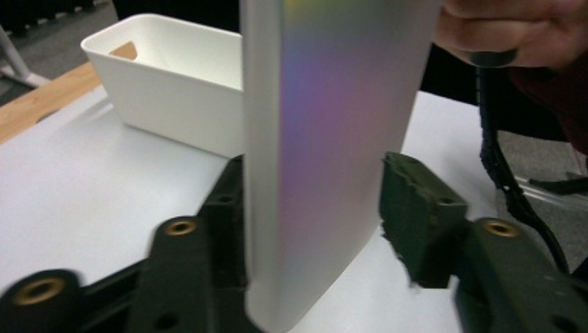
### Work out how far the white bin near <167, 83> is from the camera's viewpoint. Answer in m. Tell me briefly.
The distance between the lens and the white bin near <167, 83> is 0.270 m.

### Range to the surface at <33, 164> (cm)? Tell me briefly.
Relative to the camera, the surface at <33, 164> sits at a depth of 30.0 cm.

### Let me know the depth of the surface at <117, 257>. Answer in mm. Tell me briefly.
The depth of the surface at <117, 257> is 240 mm.

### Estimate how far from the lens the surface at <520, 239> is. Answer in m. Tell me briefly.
From where the picture was taken, the surface at <520, 239> is about 0.068 m away.

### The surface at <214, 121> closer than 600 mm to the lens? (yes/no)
Yes

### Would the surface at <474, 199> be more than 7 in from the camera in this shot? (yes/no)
Yes

